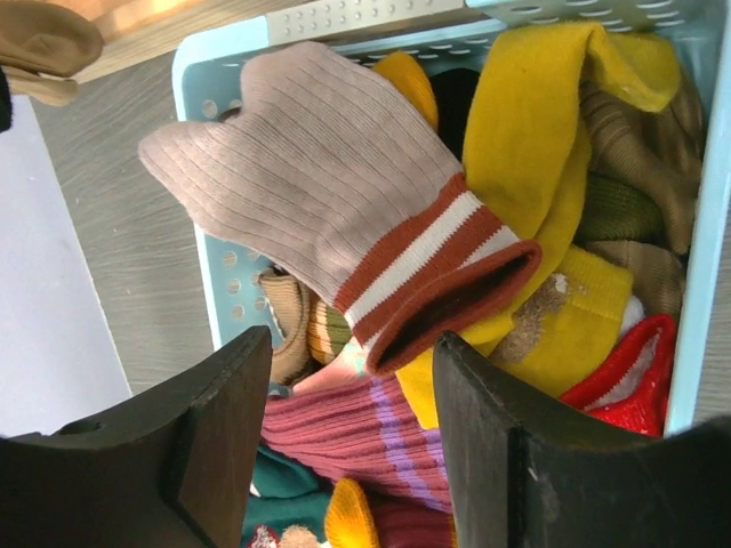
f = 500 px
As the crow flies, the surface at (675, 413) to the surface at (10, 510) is 0.14m.
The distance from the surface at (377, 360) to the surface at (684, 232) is 0.11m.
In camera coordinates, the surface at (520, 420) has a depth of 0.08m.
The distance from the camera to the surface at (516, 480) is 0.07m.
